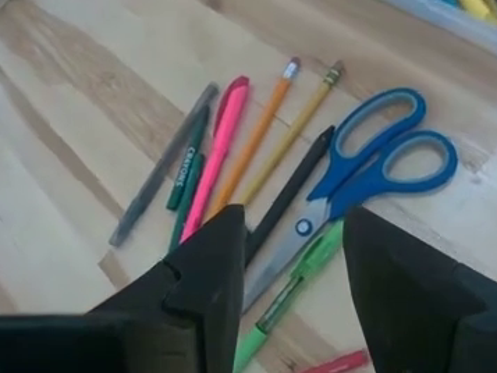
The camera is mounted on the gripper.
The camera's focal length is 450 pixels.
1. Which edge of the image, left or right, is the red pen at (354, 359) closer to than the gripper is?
right
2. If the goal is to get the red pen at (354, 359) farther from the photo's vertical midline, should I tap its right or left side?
left
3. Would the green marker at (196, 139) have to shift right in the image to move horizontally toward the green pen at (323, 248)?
yes
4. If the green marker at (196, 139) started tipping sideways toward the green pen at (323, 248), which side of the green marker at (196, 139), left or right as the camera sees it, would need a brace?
right
